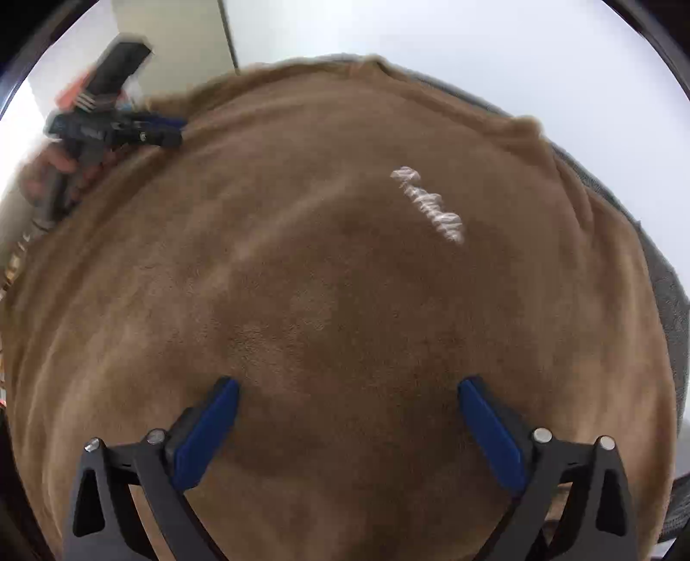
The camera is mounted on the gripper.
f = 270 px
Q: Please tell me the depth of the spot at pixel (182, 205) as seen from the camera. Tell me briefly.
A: Around 141 millimeters.
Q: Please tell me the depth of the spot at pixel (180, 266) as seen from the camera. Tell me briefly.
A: Around 127 millimeters.
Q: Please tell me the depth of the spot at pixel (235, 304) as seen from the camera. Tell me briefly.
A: Around 121 millimeters.
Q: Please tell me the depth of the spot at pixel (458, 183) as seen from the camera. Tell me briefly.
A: Around 156 millimeters.
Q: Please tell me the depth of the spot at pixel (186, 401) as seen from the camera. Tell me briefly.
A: Around 103 millimeters.
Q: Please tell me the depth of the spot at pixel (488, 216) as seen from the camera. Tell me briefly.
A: Around 147 millimeters.
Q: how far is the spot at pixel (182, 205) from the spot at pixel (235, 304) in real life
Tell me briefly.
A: Roughly 85 millimeters in a straight line.
